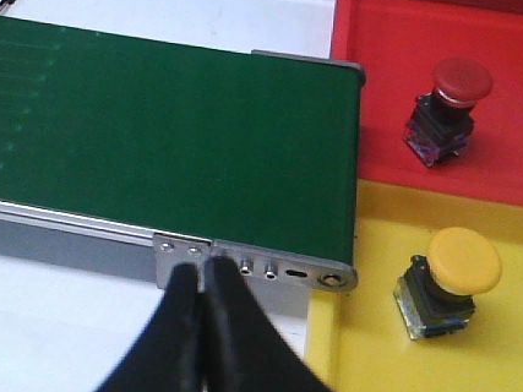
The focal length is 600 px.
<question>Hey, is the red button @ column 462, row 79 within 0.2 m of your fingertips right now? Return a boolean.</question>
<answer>False</answer>
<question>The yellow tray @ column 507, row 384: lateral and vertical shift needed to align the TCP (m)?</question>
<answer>right by 0.173; down by 0.183</answer>
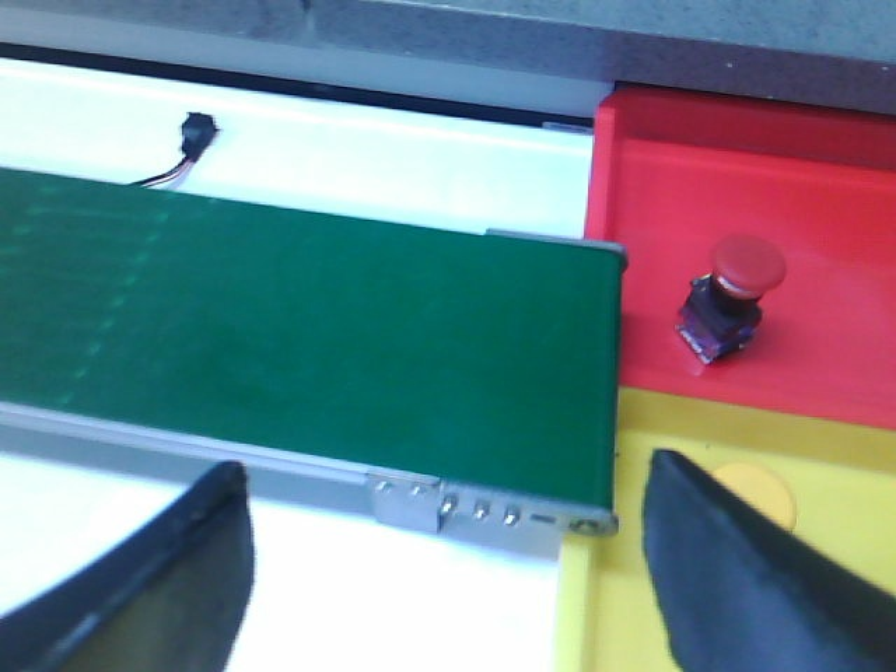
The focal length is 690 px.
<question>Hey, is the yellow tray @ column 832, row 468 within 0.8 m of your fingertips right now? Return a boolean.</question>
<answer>True</answer>
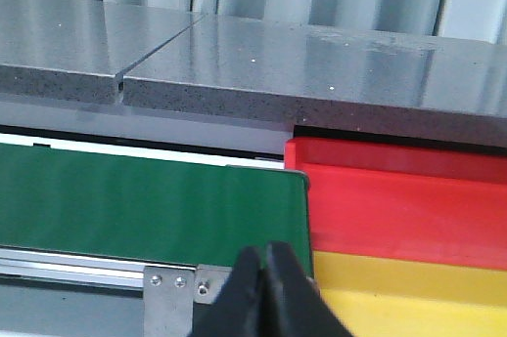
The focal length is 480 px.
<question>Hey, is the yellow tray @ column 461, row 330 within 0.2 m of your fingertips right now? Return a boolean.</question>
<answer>False</answer>
